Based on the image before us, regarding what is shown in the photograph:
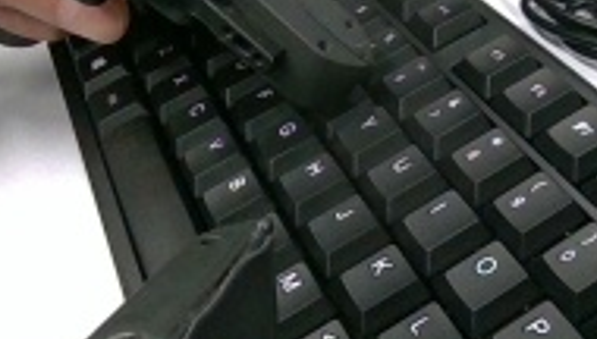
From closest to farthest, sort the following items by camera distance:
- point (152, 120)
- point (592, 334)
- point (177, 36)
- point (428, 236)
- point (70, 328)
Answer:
point (592, 334) < point (428, 236) < point (70, 328) < point (152, 120) < point (177, 36)

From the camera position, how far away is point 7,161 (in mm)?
259

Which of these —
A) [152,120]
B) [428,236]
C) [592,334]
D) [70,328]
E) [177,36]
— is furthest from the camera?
[177,36]

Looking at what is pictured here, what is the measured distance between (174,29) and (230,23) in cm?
6.9

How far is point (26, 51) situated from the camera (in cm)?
30.8

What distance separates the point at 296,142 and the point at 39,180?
0.334 ft

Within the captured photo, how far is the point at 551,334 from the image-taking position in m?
0.125

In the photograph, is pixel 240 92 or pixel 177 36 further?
pixel 177 36

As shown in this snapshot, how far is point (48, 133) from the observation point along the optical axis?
264 mm

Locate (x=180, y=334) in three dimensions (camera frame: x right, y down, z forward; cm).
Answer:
(-1.1, 1.6, 6.9)

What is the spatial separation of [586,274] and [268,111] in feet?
0.344

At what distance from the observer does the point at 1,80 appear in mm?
300

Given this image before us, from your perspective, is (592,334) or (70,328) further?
(70,328)

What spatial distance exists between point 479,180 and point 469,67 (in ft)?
0.139

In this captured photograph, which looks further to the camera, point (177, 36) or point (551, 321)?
point (177, 36)

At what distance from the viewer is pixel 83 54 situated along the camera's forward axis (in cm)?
26.1

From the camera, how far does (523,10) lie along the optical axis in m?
0.219

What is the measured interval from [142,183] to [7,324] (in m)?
0.054

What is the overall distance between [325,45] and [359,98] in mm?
18

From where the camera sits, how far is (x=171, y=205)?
19.2 centimetres

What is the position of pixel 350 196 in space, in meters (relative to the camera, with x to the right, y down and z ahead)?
(0.013, 0.007, 0.173)

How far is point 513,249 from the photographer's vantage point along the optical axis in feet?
0.478

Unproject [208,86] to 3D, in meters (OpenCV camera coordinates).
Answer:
(-0.027, -0.026, 0.227)
